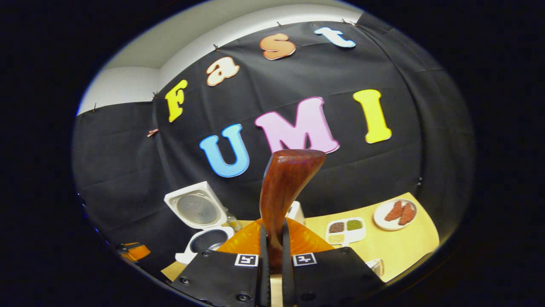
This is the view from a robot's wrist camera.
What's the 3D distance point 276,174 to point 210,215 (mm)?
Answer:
~567 mm
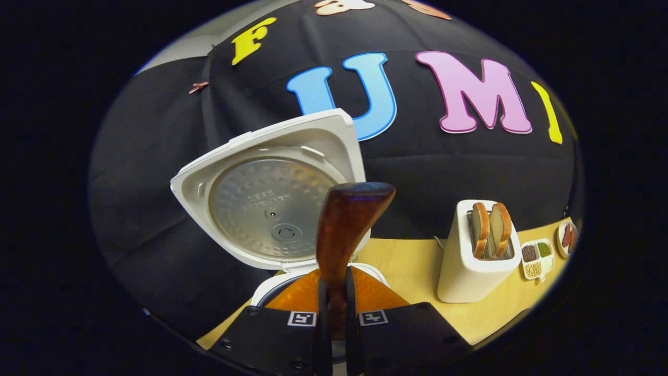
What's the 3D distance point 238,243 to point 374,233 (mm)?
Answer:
~470 mm
